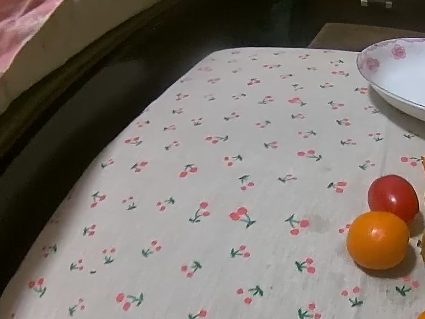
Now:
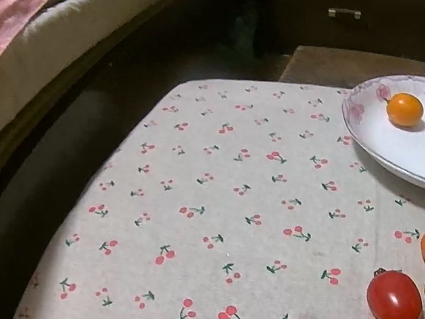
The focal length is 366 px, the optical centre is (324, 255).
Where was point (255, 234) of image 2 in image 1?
[271, 155]
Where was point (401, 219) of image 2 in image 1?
[408, 148]
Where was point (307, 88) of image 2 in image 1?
[330, 52]
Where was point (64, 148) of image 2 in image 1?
[106, 96]
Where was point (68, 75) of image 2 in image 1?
[112, 36]
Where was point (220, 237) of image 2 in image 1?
[239, 157]
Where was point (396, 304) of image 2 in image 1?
[393, 200]
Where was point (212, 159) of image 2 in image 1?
[238, 102]
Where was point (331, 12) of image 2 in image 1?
[363, 2]
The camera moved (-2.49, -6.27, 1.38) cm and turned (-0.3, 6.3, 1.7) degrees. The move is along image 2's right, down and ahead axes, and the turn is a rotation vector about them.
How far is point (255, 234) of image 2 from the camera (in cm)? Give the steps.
In image 1: (271, 155)
Lens distortion: too large to triangulate
Estimated depth: about 25.3 cm
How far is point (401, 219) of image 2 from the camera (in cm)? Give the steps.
In image 1: (408, 148)
Lens distortion: too large to triangulate
Estimated depth: about 27.5 cm
